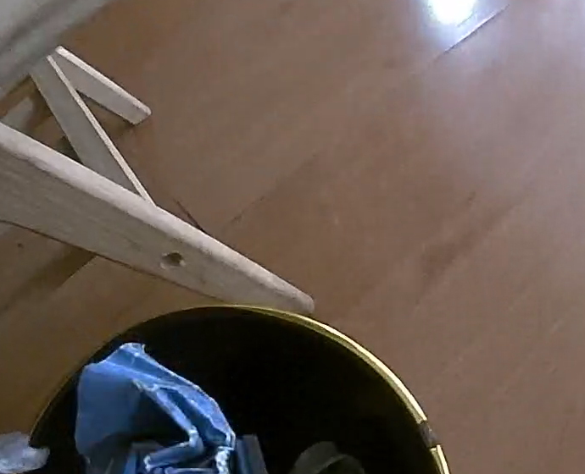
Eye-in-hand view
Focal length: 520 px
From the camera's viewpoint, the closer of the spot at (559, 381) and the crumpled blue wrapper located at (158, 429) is the crumpled blue wrapper located at (158, 429).
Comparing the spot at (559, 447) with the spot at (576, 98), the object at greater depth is the spot at (576, 98).
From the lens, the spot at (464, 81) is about 69.4 centimetres away.
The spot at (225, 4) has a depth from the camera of 87.0 centimetres.
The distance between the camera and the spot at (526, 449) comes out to 46.9 centimetres.
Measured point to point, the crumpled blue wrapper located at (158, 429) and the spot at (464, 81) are 70.5 centimetres apart.
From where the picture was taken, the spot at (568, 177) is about 60.1 centimetres away.
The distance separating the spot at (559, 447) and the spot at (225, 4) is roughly 83.9 centimetres.
